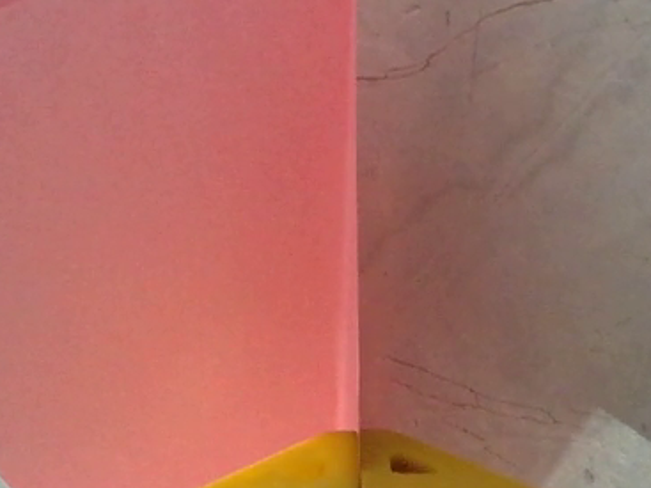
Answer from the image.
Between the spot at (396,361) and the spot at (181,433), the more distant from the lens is the spot at (181,433).
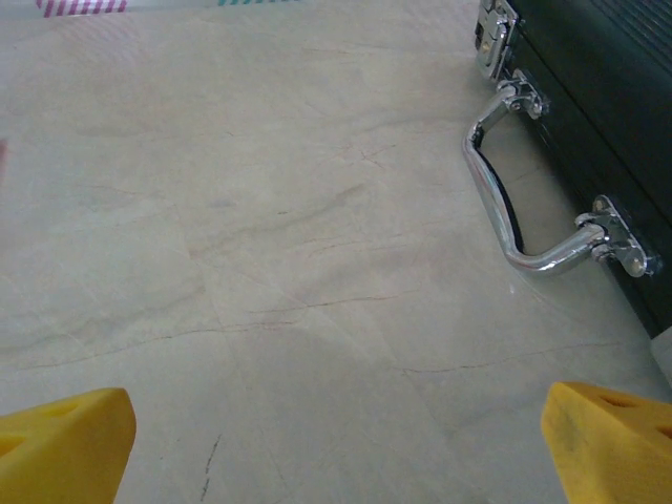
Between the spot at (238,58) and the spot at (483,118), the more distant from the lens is the spot at (238,58).
